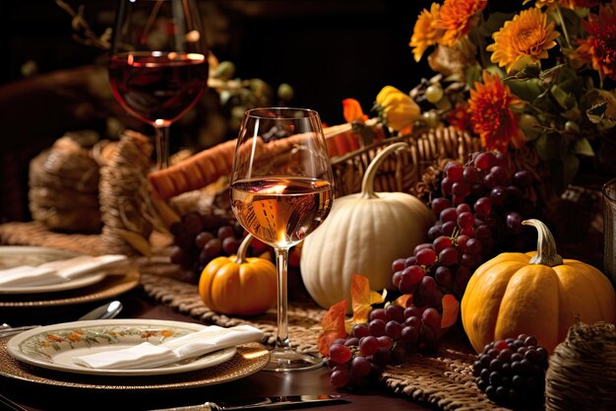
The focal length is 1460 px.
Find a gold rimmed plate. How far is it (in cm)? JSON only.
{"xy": [107, 339], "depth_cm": 122.8}
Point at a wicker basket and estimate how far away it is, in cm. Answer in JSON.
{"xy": [402, 161], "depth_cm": 149.4}
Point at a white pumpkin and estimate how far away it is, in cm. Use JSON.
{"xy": [363, 239], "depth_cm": 136.9}
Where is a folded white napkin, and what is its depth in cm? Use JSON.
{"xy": [171, 349], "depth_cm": 115.8}
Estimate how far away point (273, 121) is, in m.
1.193
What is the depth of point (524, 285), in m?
1.167
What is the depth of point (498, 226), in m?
1.304
